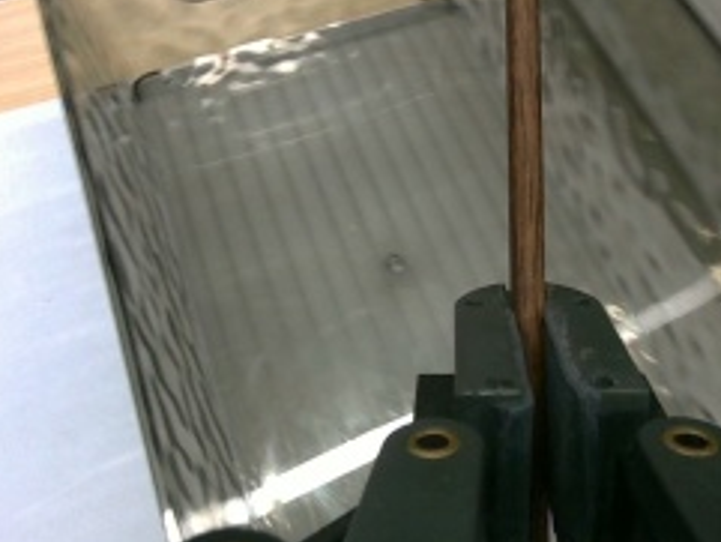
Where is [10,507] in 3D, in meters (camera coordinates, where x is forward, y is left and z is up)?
(0.224, 0.109, -0.076)

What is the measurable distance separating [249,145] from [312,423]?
121mm

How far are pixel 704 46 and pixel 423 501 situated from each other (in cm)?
19.2

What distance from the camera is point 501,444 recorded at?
0.075 m

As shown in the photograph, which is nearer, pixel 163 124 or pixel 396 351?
pixel 396 351

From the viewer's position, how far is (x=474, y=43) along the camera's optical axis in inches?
11.50

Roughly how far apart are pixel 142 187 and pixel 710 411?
0.216 meters

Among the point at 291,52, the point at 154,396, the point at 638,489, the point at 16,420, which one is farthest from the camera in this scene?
the point at 291,52

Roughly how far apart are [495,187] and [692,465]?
20.6 cm

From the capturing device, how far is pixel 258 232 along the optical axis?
26.0 centimetres

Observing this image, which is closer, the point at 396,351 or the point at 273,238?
the point at 396,351

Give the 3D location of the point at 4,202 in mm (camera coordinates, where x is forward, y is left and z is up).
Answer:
(279, 136, 26)

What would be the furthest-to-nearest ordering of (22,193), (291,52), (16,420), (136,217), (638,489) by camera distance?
(291,52), (22,193), (16,420), (136,217), (638,489)

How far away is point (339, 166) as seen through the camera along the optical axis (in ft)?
0.888

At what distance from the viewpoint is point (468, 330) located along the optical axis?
0.093 m

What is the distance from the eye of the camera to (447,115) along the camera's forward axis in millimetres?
277

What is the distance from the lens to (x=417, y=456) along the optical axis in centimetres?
6.9

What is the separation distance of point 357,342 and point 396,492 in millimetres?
172

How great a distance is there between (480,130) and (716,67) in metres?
0.102

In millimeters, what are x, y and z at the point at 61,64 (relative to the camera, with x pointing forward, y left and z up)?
(208, 85, 60)

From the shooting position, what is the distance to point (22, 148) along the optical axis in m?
0.290

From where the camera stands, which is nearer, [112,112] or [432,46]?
[112,112]

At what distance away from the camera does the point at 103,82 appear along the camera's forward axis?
24.6cm
